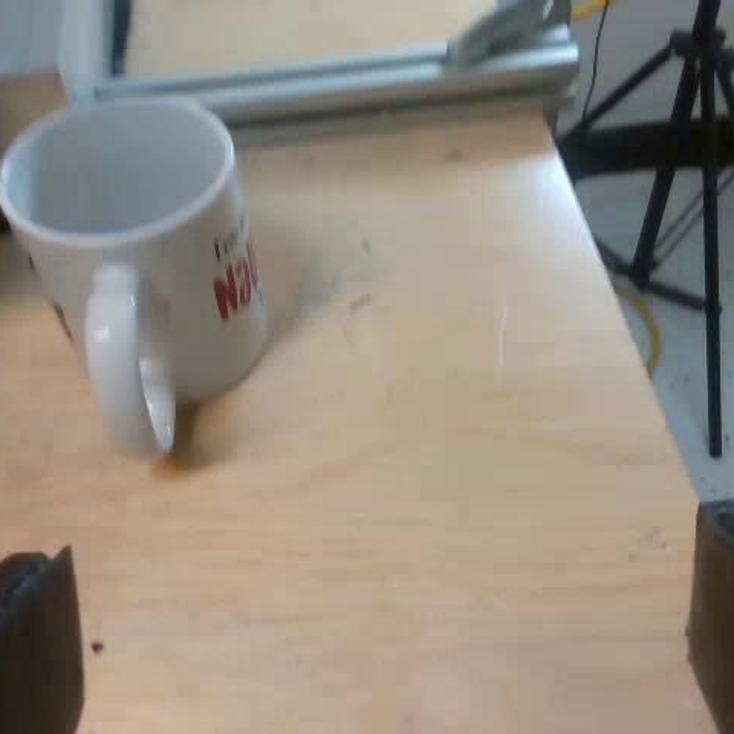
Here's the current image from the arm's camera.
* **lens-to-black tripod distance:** 1.10 metres
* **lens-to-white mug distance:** 0.30 metres
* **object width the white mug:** 0.08 metres
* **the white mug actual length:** 0.12 metres
